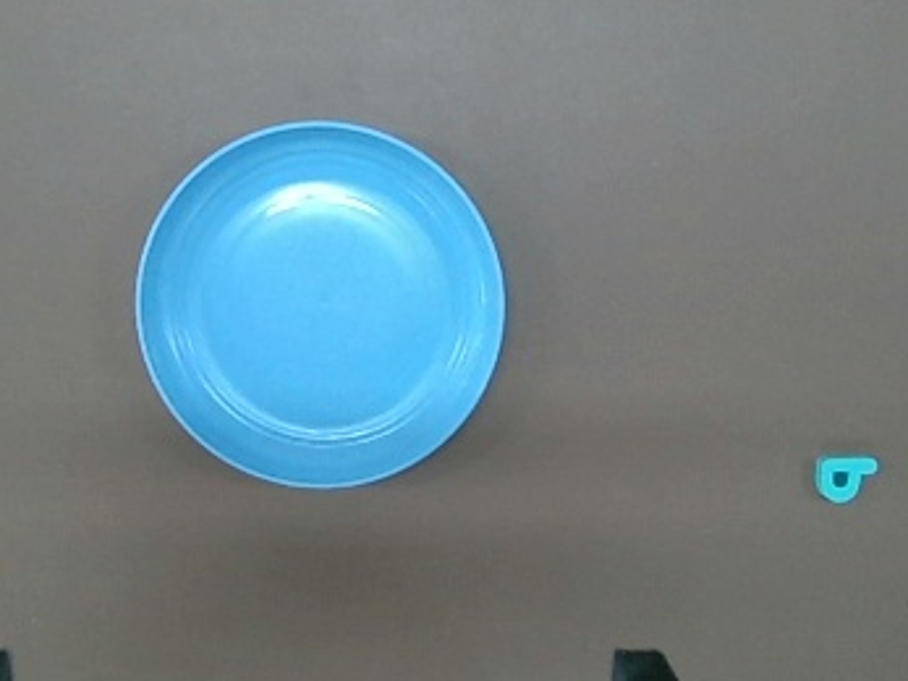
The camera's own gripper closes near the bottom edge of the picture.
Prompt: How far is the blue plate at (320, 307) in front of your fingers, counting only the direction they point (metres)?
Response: approximately 0.400m

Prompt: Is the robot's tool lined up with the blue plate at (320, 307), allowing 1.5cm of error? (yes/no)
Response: no

